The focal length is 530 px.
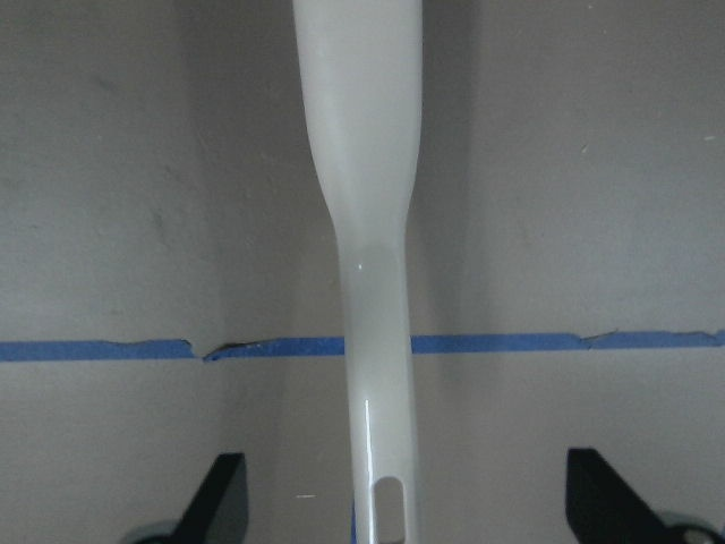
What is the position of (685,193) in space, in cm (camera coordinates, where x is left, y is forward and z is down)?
(-15.2, 24.7, -3.8)

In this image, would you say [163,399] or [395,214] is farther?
[163,399]

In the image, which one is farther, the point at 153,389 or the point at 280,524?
the point at 280,524

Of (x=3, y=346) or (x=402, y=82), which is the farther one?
(x=3, y=346)

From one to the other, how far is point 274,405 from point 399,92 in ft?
0.536

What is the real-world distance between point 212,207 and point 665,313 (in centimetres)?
22.9

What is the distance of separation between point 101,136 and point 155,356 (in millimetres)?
100

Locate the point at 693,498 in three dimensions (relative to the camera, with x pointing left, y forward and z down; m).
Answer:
(-0.199, 0.316, 0.135)

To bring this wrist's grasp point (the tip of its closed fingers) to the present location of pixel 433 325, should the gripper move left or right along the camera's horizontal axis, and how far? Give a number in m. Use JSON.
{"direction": "right", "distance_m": 0.021}

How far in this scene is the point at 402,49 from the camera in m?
0.167

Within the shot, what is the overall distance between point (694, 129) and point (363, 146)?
0.538 ft

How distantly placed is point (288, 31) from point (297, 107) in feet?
0.093

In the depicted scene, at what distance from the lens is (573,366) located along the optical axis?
273mm

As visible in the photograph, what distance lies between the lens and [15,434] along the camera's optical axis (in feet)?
0.823

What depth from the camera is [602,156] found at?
236 mm

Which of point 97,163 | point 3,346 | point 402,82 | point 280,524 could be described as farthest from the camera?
point 280,524

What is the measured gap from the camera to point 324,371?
258mm

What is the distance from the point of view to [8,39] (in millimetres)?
194

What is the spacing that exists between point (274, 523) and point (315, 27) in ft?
0.813

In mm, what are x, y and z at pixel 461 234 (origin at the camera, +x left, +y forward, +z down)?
(-45, 240, -18)

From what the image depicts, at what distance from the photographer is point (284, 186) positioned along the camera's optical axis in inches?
8.85

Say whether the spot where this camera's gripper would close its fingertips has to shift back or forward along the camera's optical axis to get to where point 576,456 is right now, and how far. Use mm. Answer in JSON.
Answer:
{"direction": "back", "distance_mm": 20}

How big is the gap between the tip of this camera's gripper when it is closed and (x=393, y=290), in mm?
57

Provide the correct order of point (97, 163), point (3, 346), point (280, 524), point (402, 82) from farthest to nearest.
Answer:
point (280, 524) → point (3, 346) → point (97, 163) → point (402, 82)

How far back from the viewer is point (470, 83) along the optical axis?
8.54 inches

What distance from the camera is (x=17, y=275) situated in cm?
22.5

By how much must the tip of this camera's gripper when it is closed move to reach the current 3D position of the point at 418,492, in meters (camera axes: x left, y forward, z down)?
(-0.008, 0.033, 0.023)
